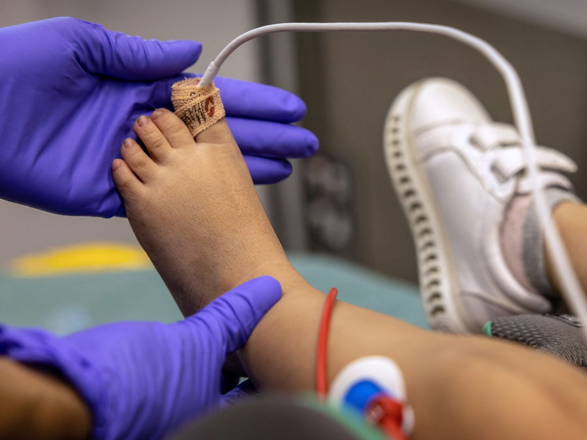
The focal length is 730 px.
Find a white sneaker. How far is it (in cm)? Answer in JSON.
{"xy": [461, 200], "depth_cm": 41.5}
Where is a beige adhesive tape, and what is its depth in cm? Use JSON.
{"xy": [197, 105], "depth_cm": 30.4}
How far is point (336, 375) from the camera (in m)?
0.218
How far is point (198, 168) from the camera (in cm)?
29.9
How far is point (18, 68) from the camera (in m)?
0.275
